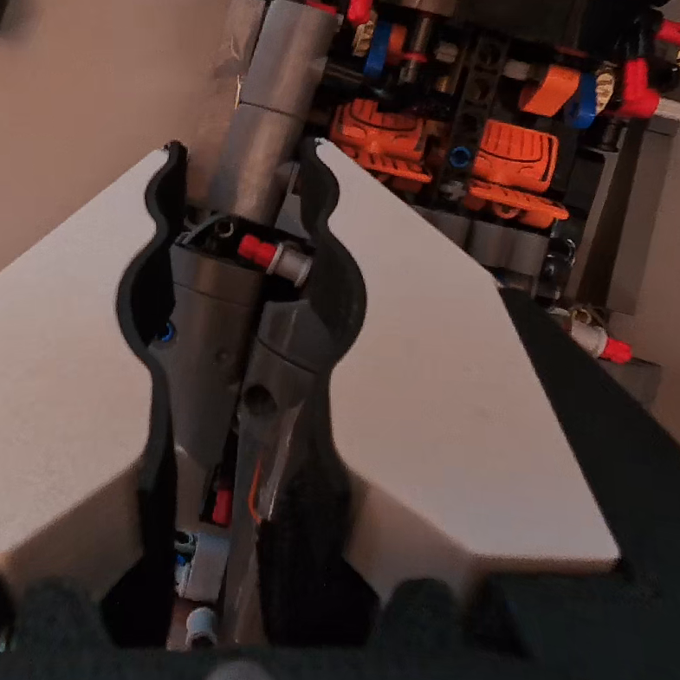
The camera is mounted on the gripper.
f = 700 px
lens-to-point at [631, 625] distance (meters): 0.07
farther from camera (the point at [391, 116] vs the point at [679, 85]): point at [679, 85]
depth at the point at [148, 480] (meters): 0.07
